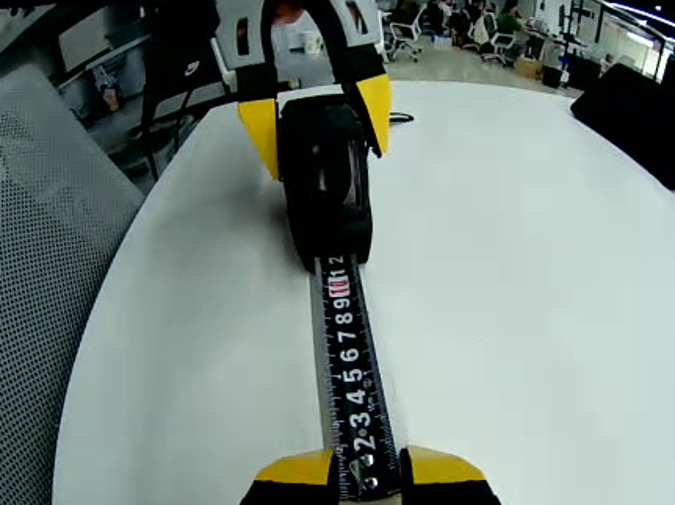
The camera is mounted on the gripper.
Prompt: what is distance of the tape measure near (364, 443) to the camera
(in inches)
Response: 4.5 in

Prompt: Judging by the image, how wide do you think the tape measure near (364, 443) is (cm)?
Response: 2.1 cm

